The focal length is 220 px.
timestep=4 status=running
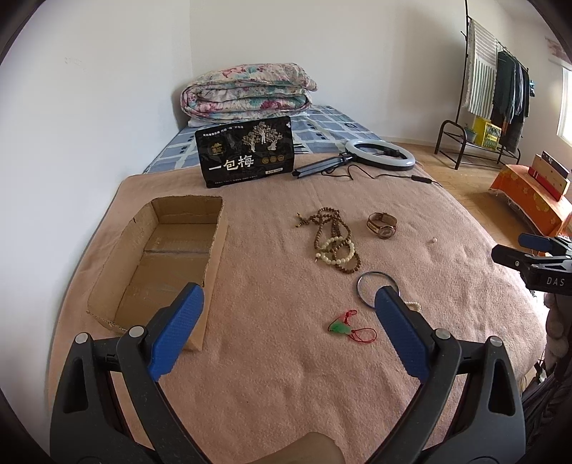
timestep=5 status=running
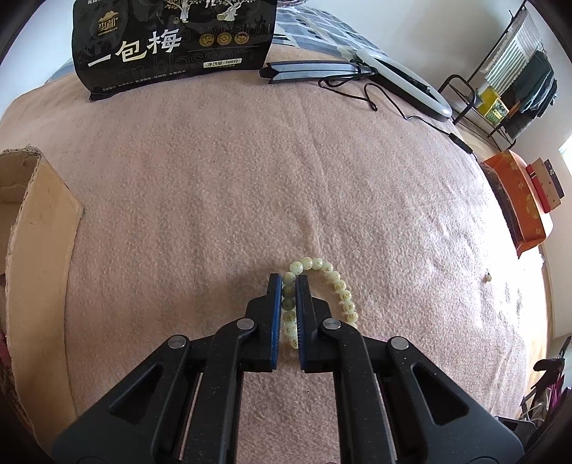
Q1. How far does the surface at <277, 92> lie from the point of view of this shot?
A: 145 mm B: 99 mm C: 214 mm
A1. C

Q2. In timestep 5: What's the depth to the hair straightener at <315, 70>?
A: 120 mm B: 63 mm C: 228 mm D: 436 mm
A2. C

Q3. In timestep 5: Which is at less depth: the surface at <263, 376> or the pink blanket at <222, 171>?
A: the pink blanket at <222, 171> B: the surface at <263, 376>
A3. B

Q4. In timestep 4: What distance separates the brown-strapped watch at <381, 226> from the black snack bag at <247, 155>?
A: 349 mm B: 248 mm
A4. A

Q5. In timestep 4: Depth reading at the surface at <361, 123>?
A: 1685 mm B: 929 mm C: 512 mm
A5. A

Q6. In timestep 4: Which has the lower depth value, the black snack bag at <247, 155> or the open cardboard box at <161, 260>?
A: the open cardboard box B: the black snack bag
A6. A

